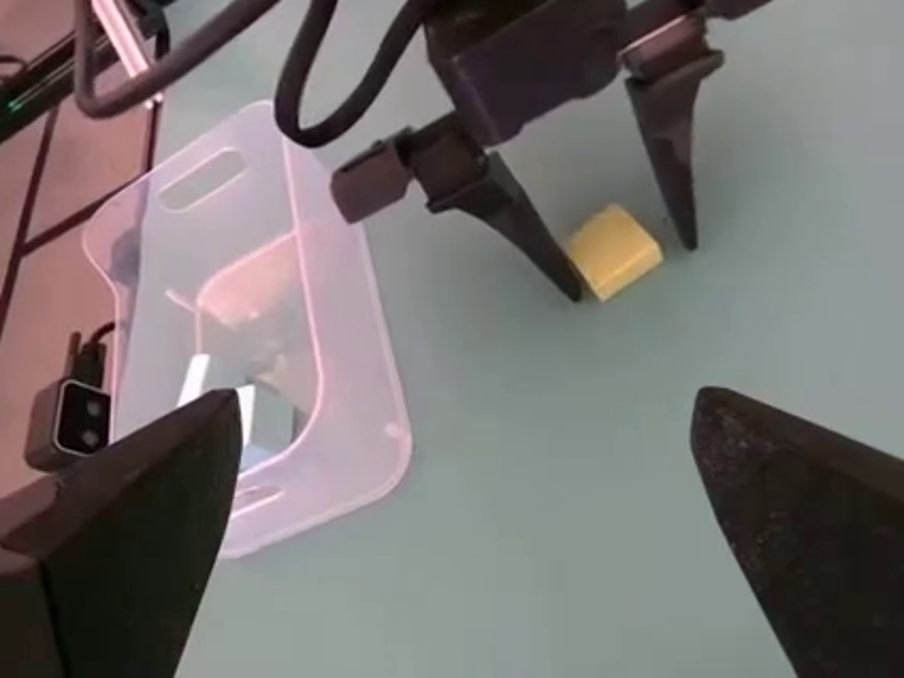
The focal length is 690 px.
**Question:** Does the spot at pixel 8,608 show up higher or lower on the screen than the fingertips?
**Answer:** Lower.

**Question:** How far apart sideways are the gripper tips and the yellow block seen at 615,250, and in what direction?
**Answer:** 7.8 cm right.

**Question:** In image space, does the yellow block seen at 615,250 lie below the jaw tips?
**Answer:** No.

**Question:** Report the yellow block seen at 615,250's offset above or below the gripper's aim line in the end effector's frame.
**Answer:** 2.5 cm down.

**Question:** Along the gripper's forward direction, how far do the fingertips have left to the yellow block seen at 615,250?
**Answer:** 17.5 cm.

